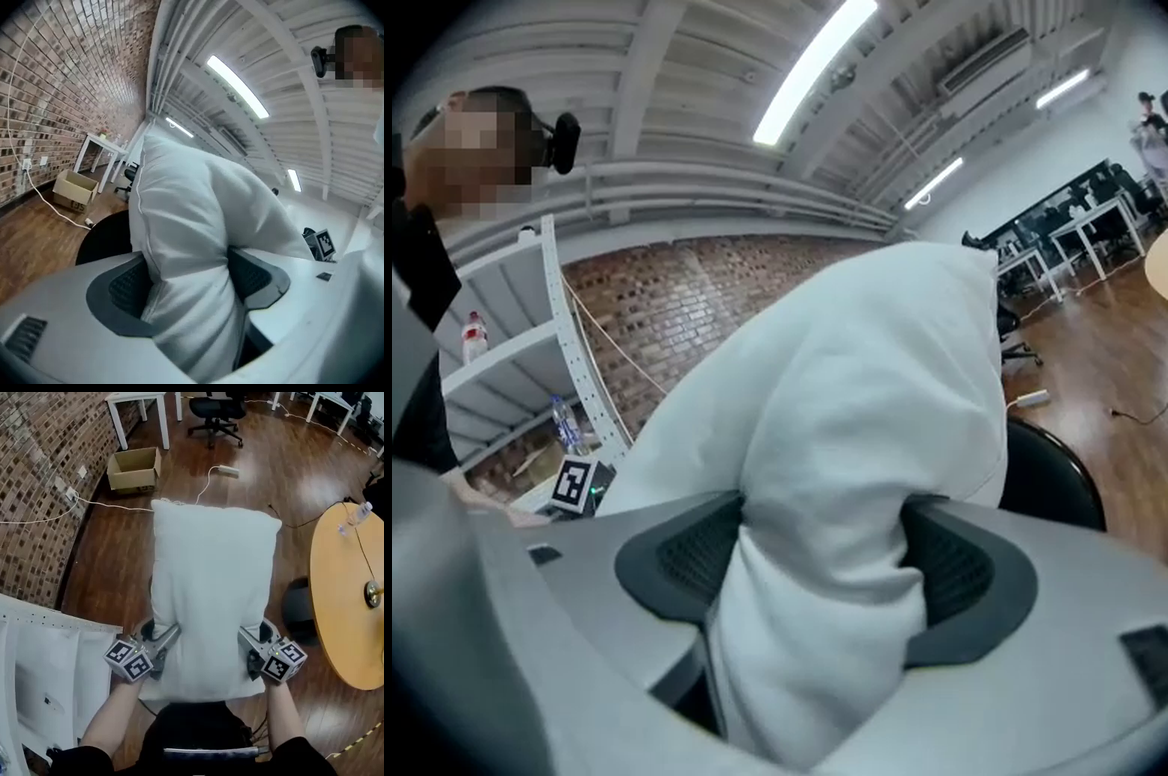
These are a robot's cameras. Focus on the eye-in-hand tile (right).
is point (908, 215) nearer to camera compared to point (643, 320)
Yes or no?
No
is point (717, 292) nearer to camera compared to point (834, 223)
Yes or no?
Yes
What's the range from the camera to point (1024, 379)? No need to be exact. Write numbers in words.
One hundred ten centimetres
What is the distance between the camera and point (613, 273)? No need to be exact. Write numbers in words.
One hundred twenty-nine centimetres
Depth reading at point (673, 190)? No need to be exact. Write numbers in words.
One hundred twenty-nine centimetres
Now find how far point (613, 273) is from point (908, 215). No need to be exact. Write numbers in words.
Four hundred fifty-nine centimetres
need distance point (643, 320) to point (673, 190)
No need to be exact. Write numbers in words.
Ninety-nine centimetres
